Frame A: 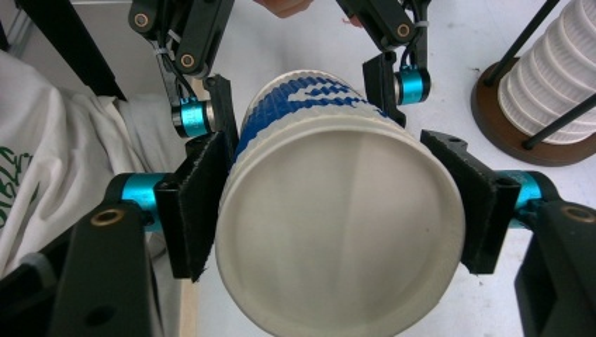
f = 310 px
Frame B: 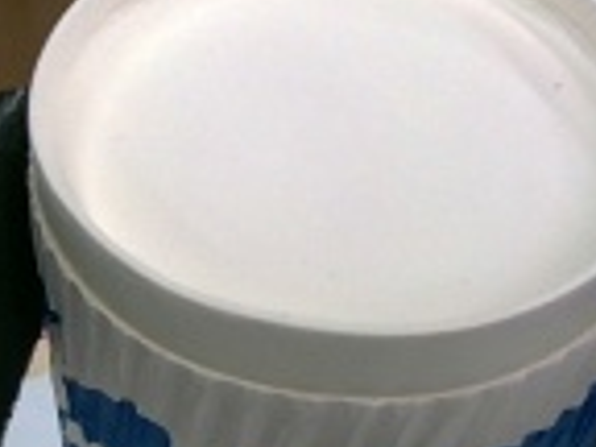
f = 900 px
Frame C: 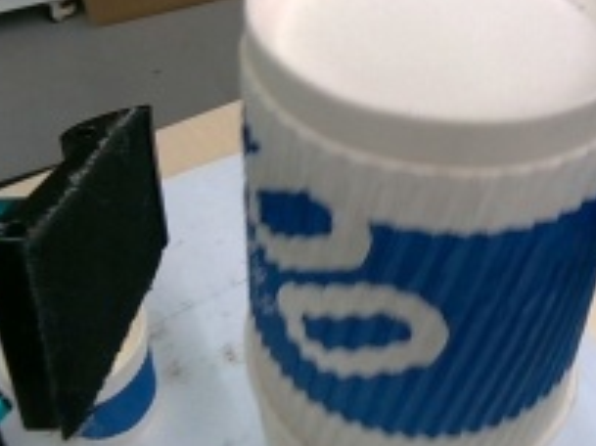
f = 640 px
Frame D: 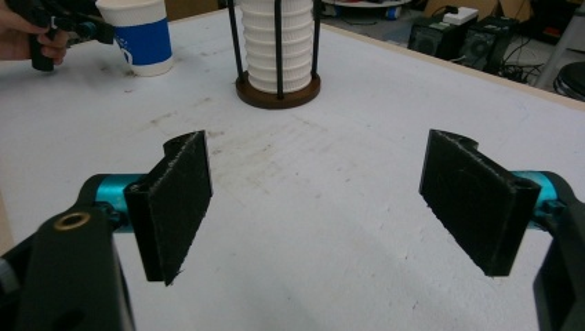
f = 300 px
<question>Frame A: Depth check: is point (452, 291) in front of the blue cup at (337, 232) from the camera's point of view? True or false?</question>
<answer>False</answer>
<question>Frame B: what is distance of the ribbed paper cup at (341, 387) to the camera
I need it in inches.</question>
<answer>2.9 inches, roughly.</answer>
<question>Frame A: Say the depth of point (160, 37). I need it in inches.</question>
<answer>Approximately 5.0 inches.</answer>
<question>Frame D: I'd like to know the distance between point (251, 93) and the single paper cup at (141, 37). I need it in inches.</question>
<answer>Estimated: 6.5 inches.</answer>
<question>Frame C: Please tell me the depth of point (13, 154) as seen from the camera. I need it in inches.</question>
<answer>61.3 inches from the camera.</answer>
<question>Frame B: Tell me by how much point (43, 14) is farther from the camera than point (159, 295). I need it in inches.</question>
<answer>Looks like 71.9 inches.</answer>
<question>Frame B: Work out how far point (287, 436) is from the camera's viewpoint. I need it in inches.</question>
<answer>3.0 inches.</answer>
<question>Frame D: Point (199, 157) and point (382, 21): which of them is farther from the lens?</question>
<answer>That's point (382, 21).</answer>
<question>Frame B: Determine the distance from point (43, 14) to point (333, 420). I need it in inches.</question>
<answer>They're about 77.3 inches apart.</answer>
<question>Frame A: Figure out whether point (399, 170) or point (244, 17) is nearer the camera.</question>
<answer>point (399, 170)</answer>
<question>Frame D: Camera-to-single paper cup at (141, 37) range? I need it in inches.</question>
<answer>Its depth is about 14.9 inches.</answer>
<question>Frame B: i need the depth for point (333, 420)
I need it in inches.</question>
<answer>It's 3.0 inches away.</answer>
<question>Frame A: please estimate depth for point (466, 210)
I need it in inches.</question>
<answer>The camera is 3.2 inches from point (466, 210).</answer>
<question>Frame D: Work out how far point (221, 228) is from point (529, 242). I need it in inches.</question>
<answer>I get 8.7 inches.</answer>
